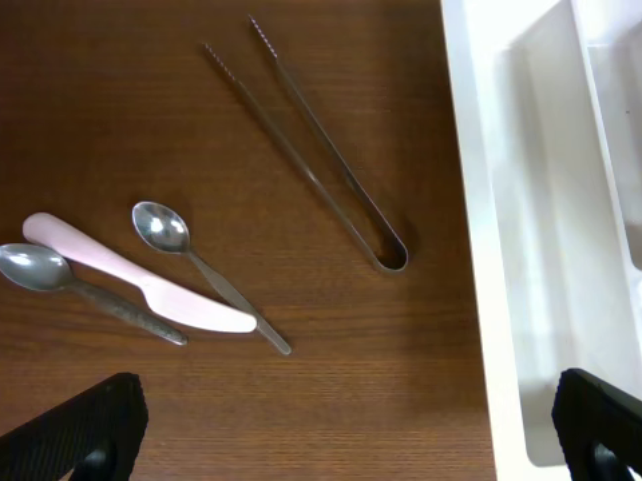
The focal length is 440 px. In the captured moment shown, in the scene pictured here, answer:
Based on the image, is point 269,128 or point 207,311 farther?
point 269,128

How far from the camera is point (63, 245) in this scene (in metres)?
0.304

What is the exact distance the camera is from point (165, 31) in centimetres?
34.8

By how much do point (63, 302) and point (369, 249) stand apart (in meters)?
0.208

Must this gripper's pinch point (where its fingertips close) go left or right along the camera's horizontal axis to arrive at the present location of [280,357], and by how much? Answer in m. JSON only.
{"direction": "left", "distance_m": 0.032}

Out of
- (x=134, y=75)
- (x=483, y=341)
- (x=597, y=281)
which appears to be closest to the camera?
(x=483, y=341)

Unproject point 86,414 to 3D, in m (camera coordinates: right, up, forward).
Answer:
(-0.041, -0.031, 0.079)

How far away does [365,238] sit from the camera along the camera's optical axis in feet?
0.989

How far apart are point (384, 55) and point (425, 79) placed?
38 millimetres

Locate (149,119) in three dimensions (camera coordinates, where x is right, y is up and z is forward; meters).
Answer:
(-0.126, 0.089, 0.330)

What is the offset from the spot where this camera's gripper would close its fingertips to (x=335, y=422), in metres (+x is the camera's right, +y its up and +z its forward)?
(0.003, -0.082, 0.180)

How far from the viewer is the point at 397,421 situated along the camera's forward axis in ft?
0.897

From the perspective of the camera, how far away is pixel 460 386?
0.906 ft

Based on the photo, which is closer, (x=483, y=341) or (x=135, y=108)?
(x=483, y=341)

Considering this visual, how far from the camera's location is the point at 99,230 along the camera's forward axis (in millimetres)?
311

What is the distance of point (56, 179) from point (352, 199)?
21.1cm

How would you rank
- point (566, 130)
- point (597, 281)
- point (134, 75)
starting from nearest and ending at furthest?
point (597, 281) → point (566, 130) → point (134, 75)

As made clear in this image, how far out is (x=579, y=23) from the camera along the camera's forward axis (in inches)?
11.03

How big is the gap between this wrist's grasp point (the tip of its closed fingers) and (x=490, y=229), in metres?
0.187

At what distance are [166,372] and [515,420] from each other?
213 millimetres

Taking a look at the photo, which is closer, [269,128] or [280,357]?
[280,357]

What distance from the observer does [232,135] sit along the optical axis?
1.062 ft

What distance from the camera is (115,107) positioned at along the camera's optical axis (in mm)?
333

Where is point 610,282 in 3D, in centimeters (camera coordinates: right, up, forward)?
(17.7, -2.6, 25.1)

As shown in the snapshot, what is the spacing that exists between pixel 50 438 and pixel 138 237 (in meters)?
0.255

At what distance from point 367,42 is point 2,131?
27.9 centimetres

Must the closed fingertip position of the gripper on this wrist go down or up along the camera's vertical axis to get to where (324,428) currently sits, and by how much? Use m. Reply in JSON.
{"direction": "down", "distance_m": 0.085}
